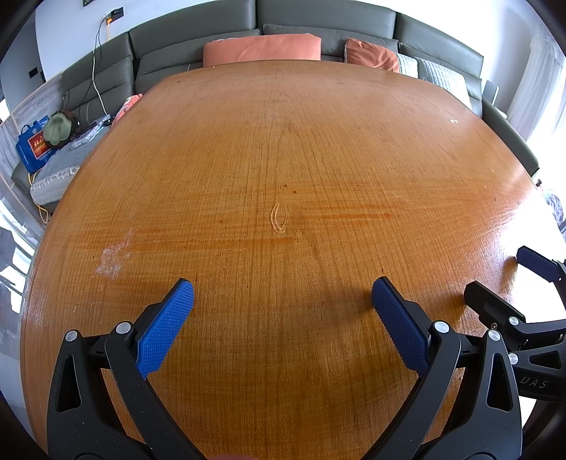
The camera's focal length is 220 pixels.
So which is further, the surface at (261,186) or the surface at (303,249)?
The surface at (261,186)
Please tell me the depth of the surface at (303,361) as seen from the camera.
8.5 centimetres
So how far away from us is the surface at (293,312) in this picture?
9.8 centimetres
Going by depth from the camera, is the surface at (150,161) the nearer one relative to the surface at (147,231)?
No
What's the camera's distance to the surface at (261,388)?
7.7 centimetres
